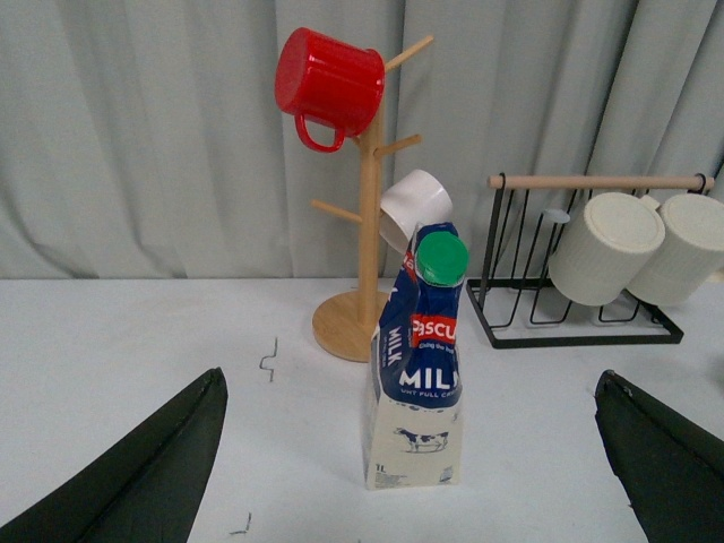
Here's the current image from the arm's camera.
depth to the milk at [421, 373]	27.2 cm.
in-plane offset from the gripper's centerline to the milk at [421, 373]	Right: 2.7 cm, down: 11.7 cm.
